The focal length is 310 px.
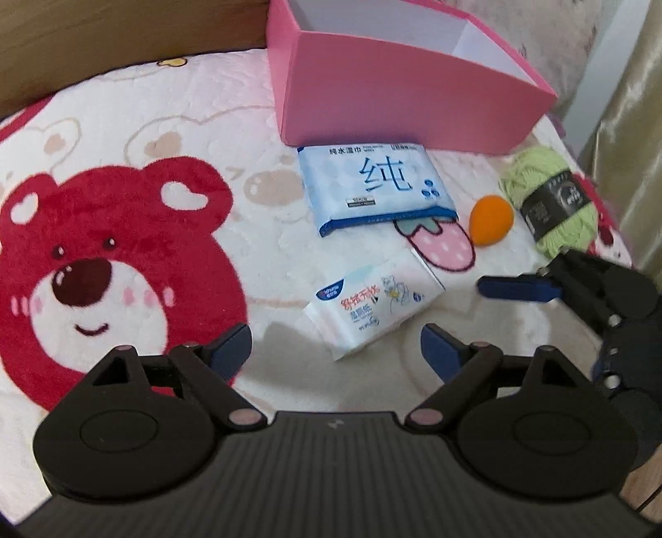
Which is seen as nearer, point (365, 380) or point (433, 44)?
point (365, 380)

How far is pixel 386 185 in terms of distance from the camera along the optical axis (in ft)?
0.785

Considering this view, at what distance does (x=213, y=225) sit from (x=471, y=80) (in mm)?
239

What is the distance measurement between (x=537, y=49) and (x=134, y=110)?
2.044 feet

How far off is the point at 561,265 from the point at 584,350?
138 millimetres

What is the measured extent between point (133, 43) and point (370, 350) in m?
0.403

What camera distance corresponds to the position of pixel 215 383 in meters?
0.074

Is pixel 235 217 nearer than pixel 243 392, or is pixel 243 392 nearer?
pixel 243 392

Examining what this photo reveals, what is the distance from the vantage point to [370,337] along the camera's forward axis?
176 mm

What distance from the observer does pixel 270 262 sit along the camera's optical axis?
0.205 meters

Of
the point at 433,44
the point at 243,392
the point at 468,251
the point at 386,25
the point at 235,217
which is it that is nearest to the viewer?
the point at 243,392

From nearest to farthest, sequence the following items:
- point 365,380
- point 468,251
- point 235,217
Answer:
point 365,380 < point 235,217 < point 468,251

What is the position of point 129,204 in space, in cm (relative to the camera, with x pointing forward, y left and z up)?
(19.7, 15.8, 4.0)

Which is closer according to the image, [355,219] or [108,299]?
[108,299]

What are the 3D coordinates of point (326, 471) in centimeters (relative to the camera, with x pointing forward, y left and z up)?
(4.4, 0.1, -3.7)

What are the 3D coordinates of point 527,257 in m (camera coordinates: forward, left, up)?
(0.258, -0.187, -0.001)

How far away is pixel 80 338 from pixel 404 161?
0.942 feet

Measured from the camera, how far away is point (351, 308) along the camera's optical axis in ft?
0.599

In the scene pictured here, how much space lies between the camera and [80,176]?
0.195 m

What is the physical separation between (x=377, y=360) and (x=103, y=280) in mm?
191

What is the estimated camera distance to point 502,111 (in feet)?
0.829

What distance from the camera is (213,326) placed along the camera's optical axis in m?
0.174

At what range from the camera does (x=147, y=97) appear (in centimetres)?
24.6
